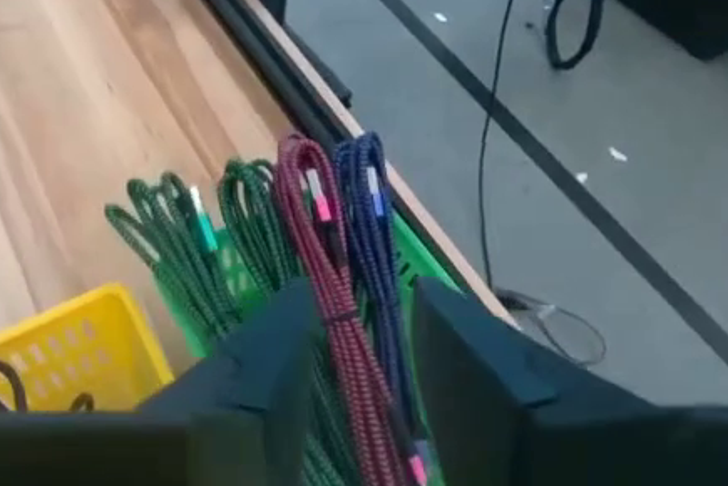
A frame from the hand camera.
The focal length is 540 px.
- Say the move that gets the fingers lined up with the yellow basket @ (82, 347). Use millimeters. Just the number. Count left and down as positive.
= [+112, +84]
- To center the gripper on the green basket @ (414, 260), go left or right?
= right
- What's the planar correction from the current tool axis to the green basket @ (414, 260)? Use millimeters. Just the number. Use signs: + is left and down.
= [-36, +59]
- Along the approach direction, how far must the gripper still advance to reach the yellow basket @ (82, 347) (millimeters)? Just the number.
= 102
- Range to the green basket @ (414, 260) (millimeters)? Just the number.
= 257
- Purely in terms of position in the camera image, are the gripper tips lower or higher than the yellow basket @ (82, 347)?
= higher
